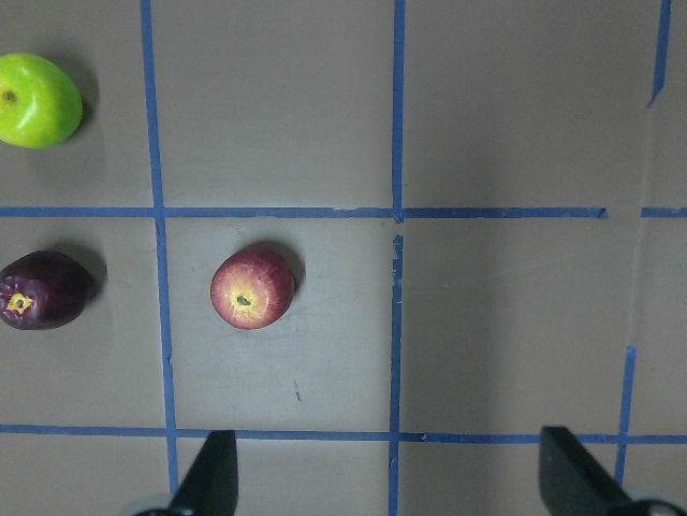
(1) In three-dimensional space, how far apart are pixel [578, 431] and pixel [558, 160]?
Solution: 28.7 cm.
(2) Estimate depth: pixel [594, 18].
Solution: 44.4 cm.
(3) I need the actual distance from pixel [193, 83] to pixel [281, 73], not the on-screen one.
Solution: 8.4 cm.
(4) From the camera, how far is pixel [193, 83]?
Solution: 47.1 cm.
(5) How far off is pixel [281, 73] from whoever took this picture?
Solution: 46.6 cm.
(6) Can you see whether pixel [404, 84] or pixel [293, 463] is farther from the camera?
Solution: Pixel [293, 463].
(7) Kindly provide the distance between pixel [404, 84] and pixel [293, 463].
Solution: 41.0 cm.
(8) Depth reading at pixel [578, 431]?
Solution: 53.4 cm.
